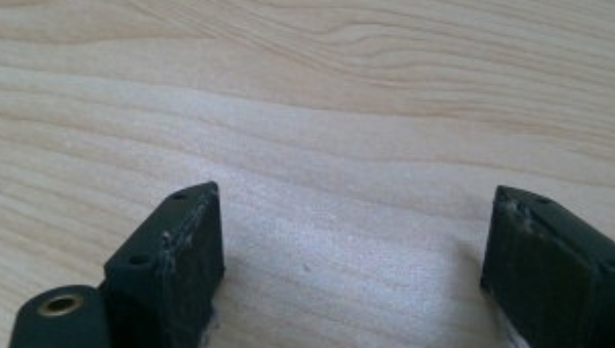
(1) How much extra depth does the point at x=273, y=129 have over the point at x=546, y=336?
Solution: 5.6 cm
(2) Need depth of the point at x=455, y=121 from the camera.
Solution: 12.7 cm
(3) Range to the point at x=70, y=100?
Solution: 13.4 cm
